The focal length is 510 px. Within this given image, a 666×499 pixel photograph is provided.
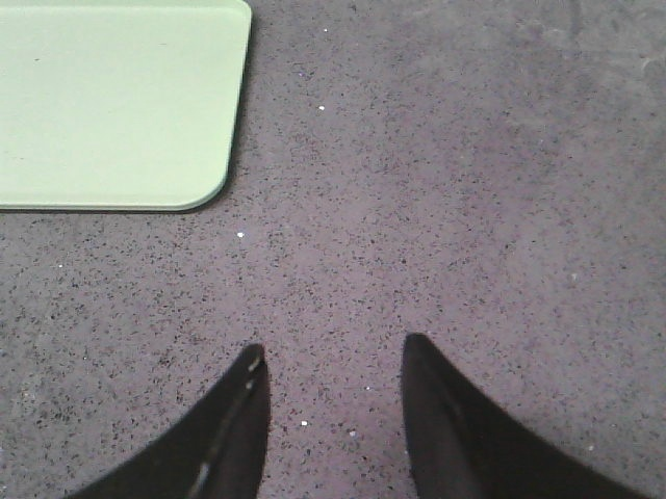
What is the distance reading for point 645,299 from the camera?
33.6 centimetres

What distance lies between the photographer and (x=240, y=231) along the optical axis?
370mm

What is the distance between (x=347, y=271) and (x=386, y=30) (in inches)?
10.84

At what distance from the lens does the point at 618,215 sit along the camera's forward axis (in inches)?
14.73

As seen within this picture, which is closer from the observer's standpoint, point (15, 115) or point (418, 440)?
point (418, 440)

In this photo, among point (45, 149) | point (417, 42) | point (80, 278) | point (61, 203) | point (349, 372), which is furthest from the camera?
point (417, 42)

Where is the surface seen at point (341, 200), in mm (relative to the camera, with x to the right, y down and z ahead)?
(9, -28, 385)

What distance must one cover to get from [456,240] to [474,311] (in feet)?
0.181

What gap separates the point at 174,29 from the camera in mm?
501

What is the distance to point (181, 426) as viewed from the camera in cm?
8.0

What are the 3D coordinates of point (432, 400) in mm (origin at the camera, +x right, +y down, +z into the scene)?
(17, 27, 85)

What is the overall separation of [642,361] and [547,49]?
30.2 centimetres

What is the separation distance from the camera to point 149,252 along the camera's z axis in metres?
0.360

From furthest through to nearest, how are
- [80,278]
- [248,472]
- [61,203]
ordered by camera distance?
[61,203], [80,278], [248,472]

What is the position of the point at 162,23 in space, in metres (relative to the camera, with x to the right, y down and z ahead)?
(-0.164, -0.210, 0.506)

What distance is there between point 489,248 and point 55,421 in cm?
29.3

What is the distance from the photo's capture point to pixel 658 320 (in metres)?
0.328

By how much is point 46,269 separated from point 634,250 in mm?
404

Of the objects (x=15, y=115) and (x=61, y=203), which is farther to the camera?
(x=15, y=115)

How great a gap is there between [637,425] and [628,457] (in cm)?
2.0

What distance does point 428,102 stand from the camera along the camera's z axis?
44.4 cm

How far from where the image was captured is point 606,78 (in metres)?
0.458

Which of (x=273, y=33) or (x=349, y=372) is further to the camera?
(x=273, y=33)
